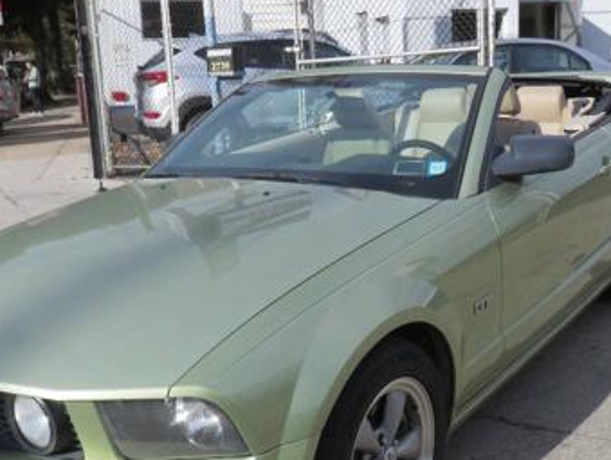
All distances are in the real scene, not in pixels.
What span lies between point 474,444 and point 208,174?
1592 mm

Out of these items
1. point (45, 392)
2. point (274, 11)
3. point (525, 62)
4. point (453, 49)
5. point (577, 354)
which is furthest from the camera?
point (274, 11)

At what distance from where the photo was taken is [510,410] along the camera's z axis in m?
3.94

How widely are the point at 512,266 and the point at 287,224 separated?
3.00 ft

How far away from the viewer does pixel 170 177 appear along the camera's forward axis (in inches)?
155

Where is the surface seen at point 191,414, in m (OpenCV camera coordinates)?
(-0.28, 0.46, 2.21)

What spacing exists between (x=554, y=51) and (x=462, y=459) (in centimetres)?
864

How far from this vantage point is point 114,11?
613 inches

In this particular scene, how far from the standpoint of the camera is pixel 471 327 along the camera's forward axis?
10.1 ft

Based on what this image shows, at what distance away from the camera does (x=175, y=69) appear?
39.0 feet

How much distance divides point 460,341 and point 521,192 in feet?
2.63

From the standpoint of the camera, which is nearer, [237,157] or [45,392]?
[45,392]

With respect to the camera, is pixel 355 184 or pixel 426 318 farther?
pixel 355 184

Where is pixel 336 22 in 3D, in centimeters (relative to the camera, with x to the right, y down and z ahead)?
(60, -399, 1744)

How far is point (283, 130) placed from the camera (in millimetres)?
4054

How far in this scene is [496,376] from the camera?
3373 mm

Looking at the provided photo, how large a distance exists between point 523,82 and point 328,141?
3.07 metres

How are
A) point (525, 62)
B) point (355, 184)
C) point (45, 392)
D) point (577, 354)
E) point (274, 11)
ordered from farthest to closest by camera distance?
point (274, 11)
point (525, 62)
point (577, 354)
point (355, 184)
point (45, 392)

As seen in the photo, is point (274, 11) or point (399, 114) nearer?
point (399, 114)

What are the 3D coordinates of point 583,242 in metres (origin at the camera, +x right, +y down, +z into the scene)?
(1.27, 0.06, 4.07)

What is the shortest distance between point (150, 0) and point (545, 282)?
13.4m

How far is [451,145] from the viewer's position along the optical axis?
3.50m

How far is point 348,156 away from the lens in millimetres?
3647
